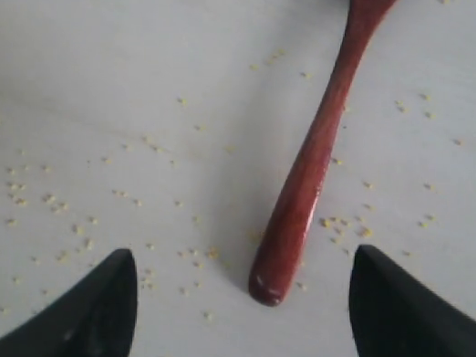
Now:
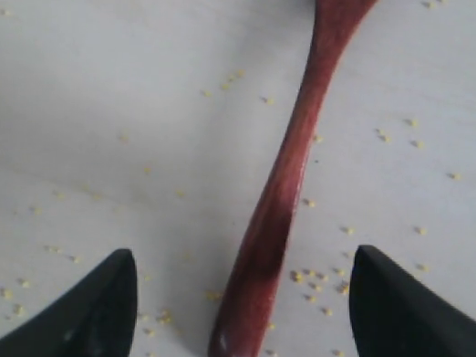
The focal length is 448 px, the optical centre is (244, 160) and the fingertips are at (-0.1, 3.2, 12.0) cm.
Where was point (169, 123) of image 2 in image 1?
[220, 91]
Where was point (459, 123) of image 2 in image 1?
[465, 99]
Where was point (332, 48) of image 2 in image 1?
[362, 34]
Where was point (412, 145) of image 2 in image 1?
[426, 116]
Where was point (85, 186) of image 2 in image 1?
[148, 141]
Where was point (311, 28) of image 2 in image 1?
[346, 16]
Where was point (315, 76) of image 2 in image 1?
[348, 56]
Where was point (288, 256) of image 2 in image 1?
[318, 207]
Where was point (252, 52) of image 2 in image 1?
[293, 35]
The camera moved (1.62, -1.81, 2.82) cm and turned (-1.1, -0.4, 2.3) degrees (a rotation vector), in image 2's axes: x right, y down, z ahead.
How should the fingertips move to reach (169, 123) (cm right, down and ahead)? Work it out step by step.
Same point in image 1: (220, 91)
Lens distortion: small
Without the rotation = (220, 91) rotated by (1.1, 0.4, -2.3) degrees = (220, 83)
Disparity in x = 220 - 169 = 51 px
Pixels from centre = 220 - 244 = -24 px
Depth = (focal length * move right - pixels from centre * move ahead) / disparity = (448 * 1.62 - (-24) * 2.82) / 51 = (725.76 - (-67.68)) / 51 = 793.44 / 51 = 15.6 cm
Right of the camera = (x - centre x) * depth / focal length = (169 - 244) * 15.6 / 448 = -2.6 cm
Down from the camera = (y - centre y) * depth / focal length = (123 - 160) * 15.6 / 448 = -1.3 cm
From the fingertips = (right, down, depth) - fingertips = (-2.6, -1.3, 15.6) - (-0.1, 3.2, 12.0) = (-2.5, -4.5, 3.6) cm
Between the fingers? no
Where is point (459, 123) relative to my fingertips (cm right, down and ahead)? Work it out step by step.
Same point in image 1: (465, 99)
Lens distortion: small
Without the rotation = (465, 99) rotated by (1.1, 0.4, -2.3) degrees = (467, 81)
Disparity in y = 81 - 123 = -42 px
Pixels from centre = 81 - 160 = -79 px
Depth = (focal length * move down - pixels from centre * move ahead) / disparity = (448 * (-1.81) - (-79) * 2.82) / (-42) = (-810.88 - (-222.78)) / (-42) = -588.1 / (-42) = 14.0 cm
Right of the camera = (x - centre x) * depth / focal length = (459 - 244) * 14.0 / 448 = 6.7 cm
Down from the camera = (y - centre y) * depth / focal length = (123 - 160) * 14.0 / 448 = -1.2 cm
From the fingertips = (right, down, depth) - fingertips = (6.7, -1.2, 14.0) - (-0.1, 3.2, 12.0) = (6.8, -4.4, 2.0) cm
Between the fingers? no
